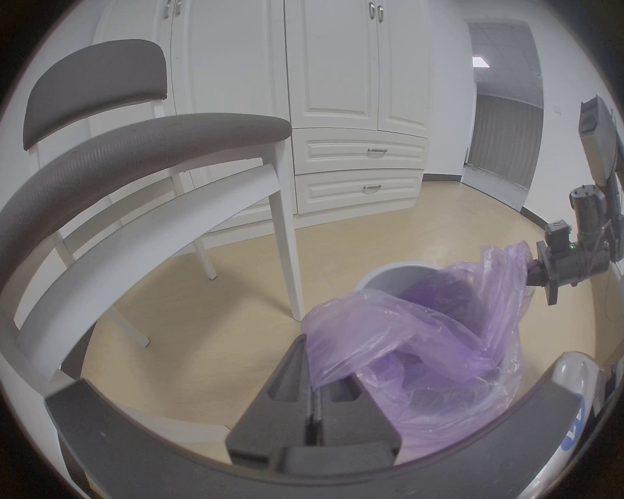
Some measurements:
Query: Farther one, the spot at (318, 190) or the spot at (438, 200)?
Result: spot at (438, 200)
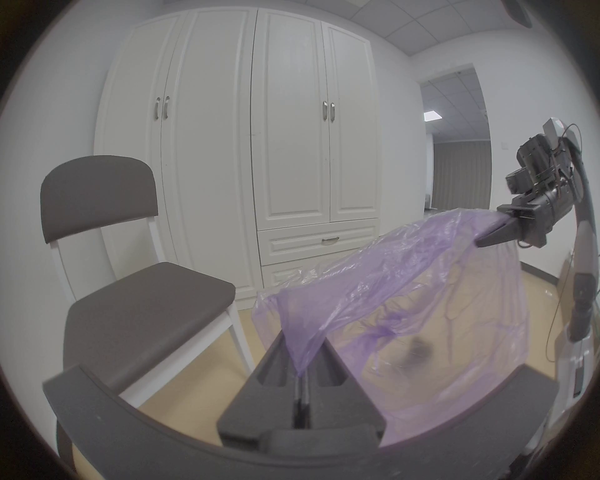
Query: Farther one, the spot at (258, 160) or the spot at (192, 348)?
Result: spot at (258, 160)
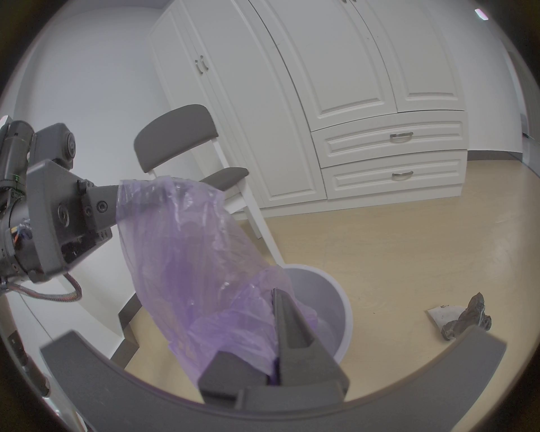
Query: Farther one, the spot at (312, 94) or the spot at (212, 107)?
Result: spot at (212, 107)
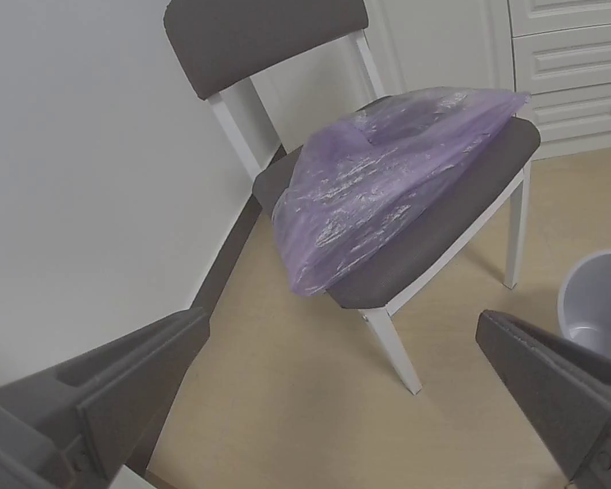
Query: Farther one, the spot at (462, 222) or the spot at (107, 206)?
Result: spot at (107, 206)
